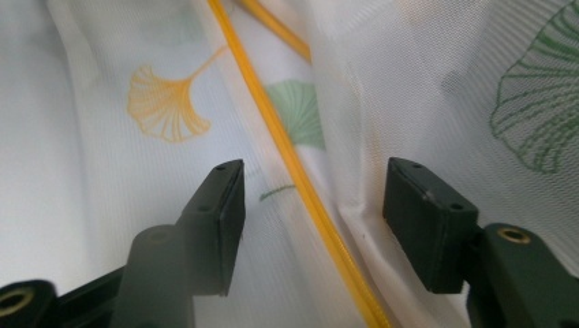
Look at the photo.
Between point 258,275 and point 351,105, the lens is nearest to point 258,275.
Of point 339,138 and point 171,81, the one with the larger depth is point 171,81.
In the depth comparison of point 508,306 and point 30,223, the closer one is point 508,306.
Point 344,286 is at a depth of 3.9 inches.
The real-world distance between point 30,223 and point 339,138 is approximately 5.2 inches.
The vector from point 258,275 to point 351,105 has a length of 3.0 inches.
